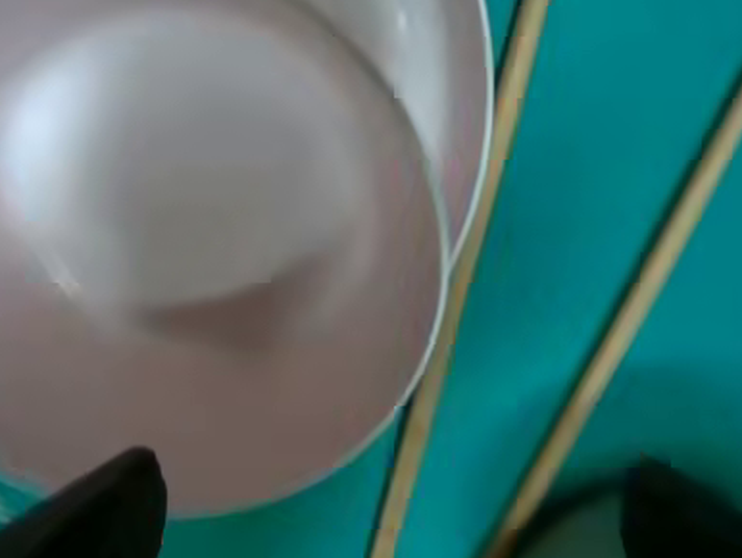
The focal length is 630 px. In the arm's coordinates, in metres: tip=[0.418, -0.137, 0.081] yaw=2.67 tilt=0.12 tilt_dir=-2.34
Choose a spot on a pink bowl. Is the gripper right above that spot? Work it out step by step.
Pink bowl: pixel (145, 220)
Spot straight below the gripper: (382, 289)
Gap right in the image ≈ -0.064 m
Gap up in the image ≈ 0.017 m
Image right, in the arm's axes = (cos(yaw), sin(yaw)) = (cos(2.67), sin(2.67)) = (-0.891, 0.454)
Image up, in the arm's axes = (-sin(yaw), cos(yaw)) = (-0.454, -0.891)
Move = gap right × image right + gap up × image up = -0.064 × (-0.891, 0.454) + 0.017 × (-0.454, -0.891) = (0.049, -0.044) m
Target = tip + move = (0.418, -0.137) + (0.049, -0.044) = (0.467, -0.181) m
Distance to move = √(0.049² + (-0.044)²) = 0.066 m
Lined up (within 0.02 m)? 0.066 ≥ 0.02, so no
